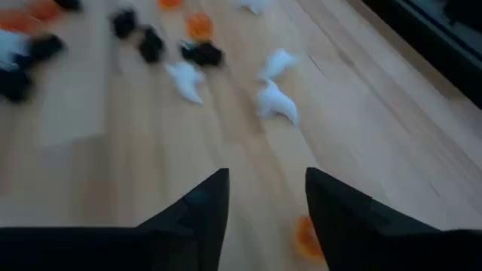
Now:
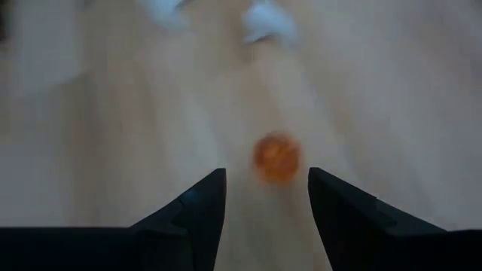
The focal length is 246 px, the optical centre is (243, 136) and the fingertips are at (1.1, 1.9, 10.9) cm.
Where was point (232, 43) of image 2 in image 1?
[243, 115]
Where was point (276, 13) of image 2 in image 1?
[282, 96]
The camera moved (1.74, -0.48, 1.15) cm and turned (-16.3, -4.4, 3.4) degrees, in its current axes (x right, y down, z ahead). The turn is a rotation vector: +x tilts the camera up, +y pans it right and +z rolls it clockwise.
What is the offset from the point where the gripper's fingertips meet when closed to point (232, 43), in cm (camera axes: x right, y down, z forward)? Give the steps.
In image 1: (243, 115)
Lens distortion: small
Corrected for the turn = (243, 115) rotated by (16.3, 4.4, -3.4) degrees = (259, 40)
Parallax in x = 259 − 232 = 27 px
Pixels from centre = 259 − 243 = 16 px
Depth = (focal length × move right − pixels from centre × move ahead) / parallax = (246 × 1.74 − 16 × 1.15) / 27 = (428.04 − 18.4) / 27 = 409.64 / 27 = 15.2 cm
Right of the camera = (x − centre x) × depth / focal length = (232 − 243) × 15.2 / 246 = -0.7 cm
Down from the camera = (y − centre y) × depth / focal length = (43 − 136) × 15.2 / 246 = -5.7 cm
From the fingertips = (right, down, depth) − fingertips = (-0.7, -5.7, 15.2) − (1.1, 1.9, 10.9) = (-1.8, -7.6, 4.3) cm
Between the fingers? no
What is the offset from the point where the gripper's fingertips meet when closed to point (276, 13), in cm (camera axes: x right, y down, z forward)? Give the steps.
In image 1: (282, 96)
Lens distortion: small
Corrected for the turn = (282, 96) rotated by (16.3, 4.4, -3.4) degrees = (302, 14)
Parallax in x = 302 − 276 = 26 px
Pixels from centre = 302 − 243 = 59 px
Depth = (focal length × move right − pixels from centre × move ahead) / parallax = (246 × 1.74 − 59 × 1.15) / 26 = (428.04 − 67.85) / 26 = 360.19 / 26 = 13.9 cm
Right of the camera = (x − centre x) × depth / focal length = (276 − 243) × 13.9 / 246 = 1.9 cm
Down from the camera = (y − centre y) × depth / focal length = (13 − 136) × 13.9 / 246 = -7.0 cm
From the fingertips = (right, down, depth) − fingertips = (1.9, -7.0, 13.9) − (1.1, 1.9, 10.9) = (0.8, -8.9, 3.0) cm
Between the fingers? no
